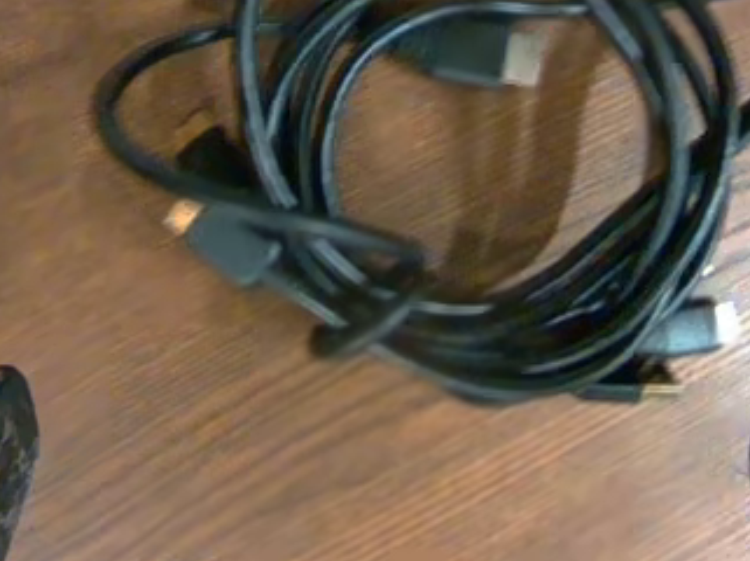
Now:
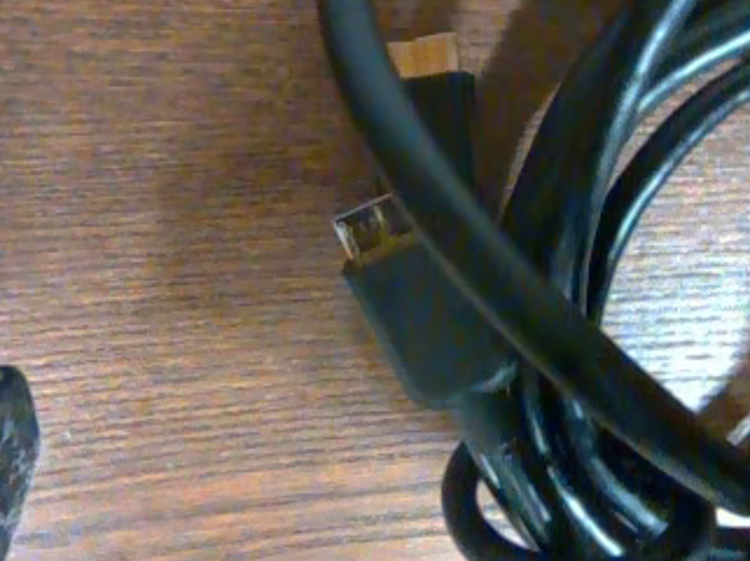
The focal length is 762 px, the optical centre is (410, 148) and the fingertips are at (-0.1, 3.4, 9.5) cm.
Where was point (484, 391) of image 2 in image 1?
[269, 262]
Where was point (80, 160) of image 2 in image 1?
[49, 264]
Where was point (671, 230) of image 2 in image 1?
[385, 154]
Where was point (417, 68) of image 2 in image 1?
[187, 139]
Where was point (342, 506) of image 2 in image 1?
[273, 389]
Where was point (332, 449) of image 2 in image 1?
[253, 360]
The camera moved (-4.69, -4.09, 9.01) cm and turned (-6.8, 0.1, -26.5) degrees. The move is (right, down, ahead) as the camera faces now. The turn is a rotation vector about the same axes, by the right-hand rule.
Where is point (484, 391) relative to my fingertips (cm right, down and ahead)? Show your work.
In image 1: (269, 262)
Lens distortion: small
Without the rotation = (269, 262) rotated by (6.8, -0.1, 26.5) degrees = (253, 99)
Disparity in y = 99 - 391 = -292 px
Pixels from centre = 99 - 148 = -49 px
Depth = (focal length * move down - pixels from centre * move ahead) / disparity = (762 * (-4.09) - (-49) * 9.01) / (-292) = (-3116.58 - (-441.49)) / (-292) = -2675.09 / (-292) = 9.2 cm
Right of the camera = (x - centre x) * depth / focal length = (484 - 410) * 9.2 / 762 = 0.9 cm
Down from the camera = (y - centre y) * depth / focal length = (391 - 148) * 9.2 / 762 = 2.9 cm
From the fingertips = (right, down, depth) - fingertips = (0.9, 2.9, 9.2) - (-0.1, 3.4, 9.5) = (1.0, -0.5, -0.3) cm
Between the fingers? yes
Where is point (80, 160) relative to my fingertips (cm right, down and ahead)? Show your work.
In image 1: (49, 264)
Lens distortion: small
Without the rotation = (49, 264) rotated by (6.8, -0.1, 26.5) degrees = (53, 3)
Disparity in y = 3 - 160 = -157 px
Pixels from centre = 3 - 148 = -145 px
Depth = (focal length * move down - pixels from centre * move ahead) / disparity = (762 * (-4.09) - (-145) * 9.01) / (-157) = (-3116.58 - (-1306.45)) / (-157) = -1810.13 / (-157) = 11.5 cm
Right of the camera = (x - centre x) * depth / focal length = (80 - 410) * 11.5 / 762 = -5.0 cm
Down from the camera = (y - centre y) * depth / focal length = (160 - 148) * 11.5 / 762 = 0.2 cm
From the fingertips = (right, down, depth) - fingertips = (-5.0, 0.2, 11.5) - (-0.1, 3.4, 9.5) = (-4.9, -3.2, 2.0) cm
Between the fingers? no
